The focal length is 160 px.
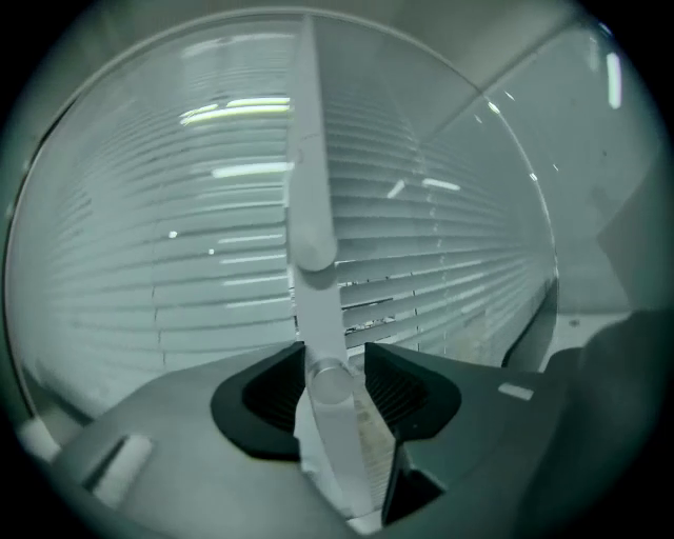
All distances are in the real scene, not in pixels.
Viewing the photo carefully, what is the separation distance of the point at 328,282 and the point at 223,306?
9.1 centimetres

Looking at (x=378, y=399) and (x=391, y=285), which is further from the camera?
(x=391, y=285)

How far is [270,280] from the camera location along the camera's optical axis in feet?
0.419

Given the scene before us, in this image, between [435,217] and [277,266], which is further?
[435,217]

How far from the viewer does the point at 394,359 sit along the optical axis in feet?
0.230

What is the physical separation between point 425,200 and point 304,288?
0.594ft

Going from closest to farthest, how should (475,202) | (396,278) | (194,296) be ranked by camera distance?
1. (194,296)
2. (396,278)
3. (475,202)

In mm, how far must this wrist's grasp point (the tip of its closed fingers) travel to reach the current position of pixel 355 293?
45

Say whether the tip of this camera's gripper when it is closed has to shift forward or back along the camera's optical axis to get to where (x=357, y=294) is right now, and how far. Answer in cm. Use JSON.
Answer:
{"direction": "forward", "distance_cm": 3.4}

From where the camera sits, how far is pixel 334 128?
0.498ft

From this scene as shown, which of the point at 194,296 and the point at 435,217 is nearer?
the point at 194,296

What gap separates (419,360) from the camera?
2.49 inches

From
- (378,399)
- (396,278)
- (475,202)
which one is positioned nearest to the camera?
(378,399)

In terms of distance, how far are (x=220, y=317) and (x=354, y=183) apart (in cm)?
17.6

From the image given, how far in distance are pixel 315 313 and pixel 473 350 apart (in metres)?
0.247

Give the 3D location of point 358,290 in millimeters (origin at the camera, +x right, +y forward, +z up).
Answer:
(20, 144, -21)

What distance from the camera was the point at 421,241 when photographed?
0.169 meters

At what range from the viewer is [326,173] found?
121 mm

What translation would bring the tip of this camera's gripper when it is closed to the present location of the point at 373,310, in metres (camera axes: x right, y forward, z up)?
(0.026, 0.037, 0.013)

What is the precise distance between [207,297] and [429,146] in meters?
0.350

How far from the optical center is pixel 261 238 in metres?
0.128

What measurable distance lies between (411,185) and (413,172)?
0.086 ft

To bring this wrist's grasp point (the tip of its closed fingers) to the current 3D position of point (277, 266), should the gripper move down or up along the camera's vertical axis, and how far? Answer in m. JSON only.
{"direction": "up", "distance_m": 0.054}

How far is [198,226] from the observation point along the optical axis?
111 mm

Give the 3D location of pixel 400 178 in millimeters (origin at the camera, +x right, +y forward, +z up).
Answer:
(76, 171, 107)

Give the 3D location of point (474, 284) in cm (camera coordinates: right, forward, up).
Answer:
(20.4, 19.3, -2.6)

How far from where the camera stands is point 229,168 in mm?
121
